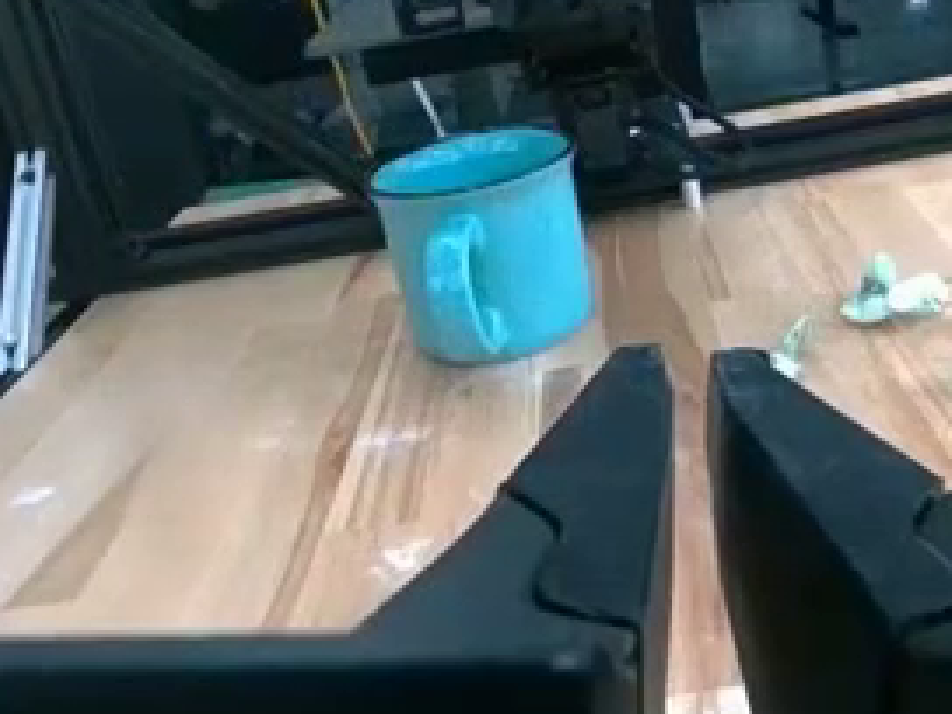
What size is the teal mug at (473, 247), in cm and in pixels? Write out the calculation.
Real span: about 9.6 cm
Endpoints: (392, 259), (583, 233)
Span in pixels = sqrt((583 - 392)^2 + (259 - 233)^2) = 193 px
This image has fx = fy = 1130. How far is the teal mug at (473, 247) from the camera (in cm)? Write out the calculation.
Depth = focal length * real span / span in pixels = 1130 * 9.6 / 193 = 56.2 cm
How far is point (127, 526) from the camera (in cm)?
48.2
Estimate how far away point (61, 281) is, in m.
0.760
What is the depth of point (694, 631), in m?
0.364
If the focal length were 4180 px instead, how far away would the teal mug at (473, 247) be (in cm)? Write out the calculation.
Depth = focal length * real span / span in pixels = 4180 * 9.6 / 193 = 207.9 cm
